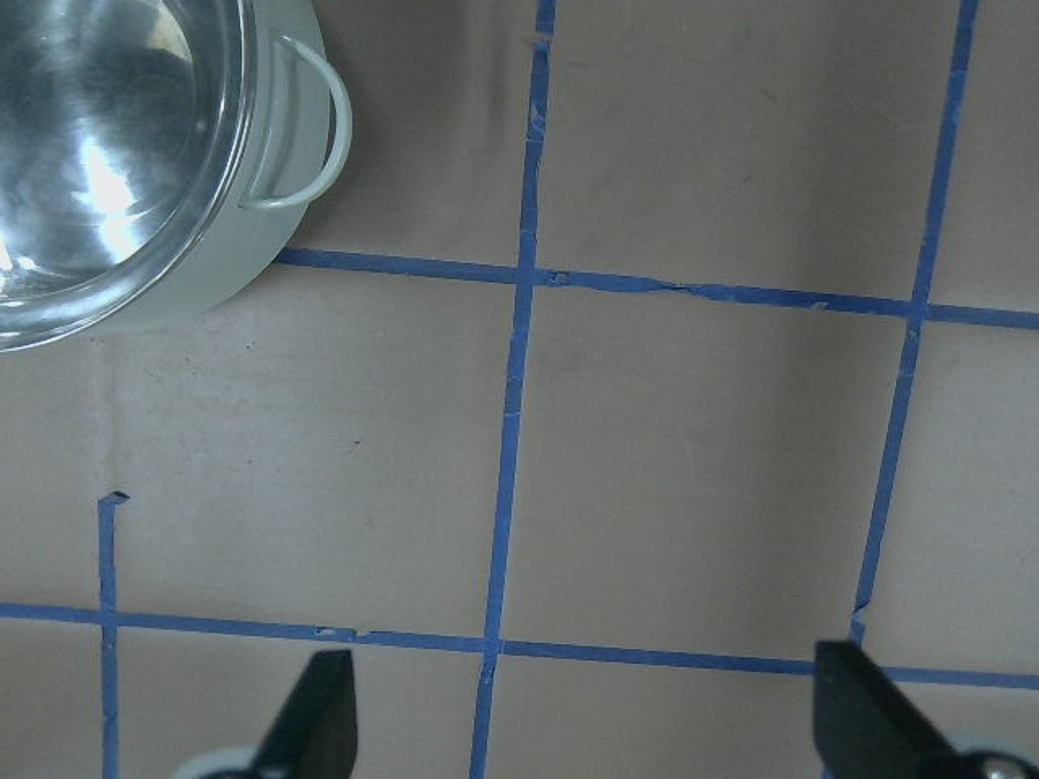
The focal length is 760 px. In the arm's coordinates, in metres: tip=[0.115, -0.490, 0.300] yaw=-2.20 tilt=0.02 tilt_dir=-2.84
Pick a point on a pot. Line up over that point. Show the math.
Pot: at (164, 122)
Going straight down, the gripper lands at: (535, 423)
Gap right in the image: about -0.185 m
Gap up in the image: about 0.169 m
Image right, in the arm's axes = (cos(yaw), sin(yaw)) = (cos(-2.20), sin(-2.20)) = (-0.589, -0.808)
Image up, in the arm's axes = (-sin(yaw), cos(yaw)) = (0.808, -0.589)
Move = gap right * image right + gap up * image up = -0.185 * (-0.589, -0.808) + 0.169 * (0.808, -0.589) = (0.246, 0.050) m
Goal = tip + move = (0.115, -0.490) + (0.246, 0.050) = (0.361, -0.440) m
Distance to move = sqrt(0.246^2 + 0.050^2) = 0.251 m
Lined up to begin with (within 0.02 m)? 0.251 >= 0.02, so no
